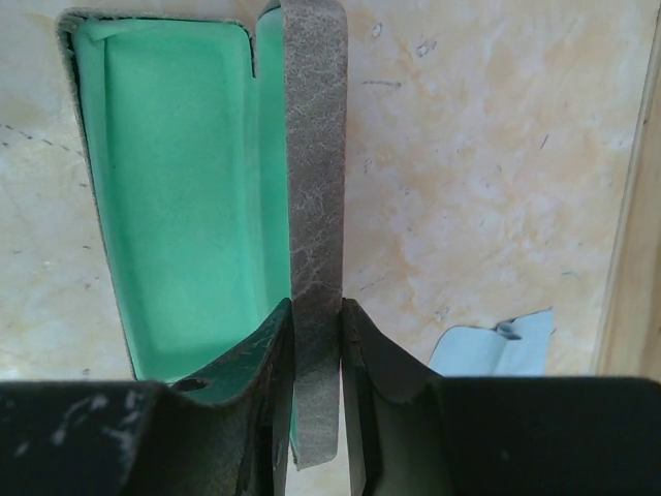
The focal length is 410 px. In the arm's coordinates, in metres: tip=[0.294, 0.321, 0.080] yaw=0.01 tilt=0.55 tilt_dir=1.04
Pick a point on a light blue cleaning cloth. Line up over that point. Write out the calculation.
Light blue cleaning cloth: pixel (512, 348)
Where the gripper would land: (320, 306)
Error right in the image ≈ 0.161 m
Error up in the image ≈ -0.099 m
Image right, in the arm's axes = (cos(yaw), sin(yaw)) = (cos(0.01), sin(0.01)) = (1.000, 0.010)
Image up, in the arm's axes = (-sin(yaw), cos(yaw)) = (-0.010, 1.000)
Move = error right × image right + error up × image up = 0.161 × (1.000, 0.010) + (-0.099) × (-0.010, 1.000) = (0.162, -0.097) m
New position = tip + move = (0.294, 0.321) + (0.162, -0.097) = (0.456, 0.224) m
Distance to move = √(0.162² + (-0.097)²) = 0.189 m
Lined up already (within 0.02 m)? 0.189 ≥ 0.02, so no
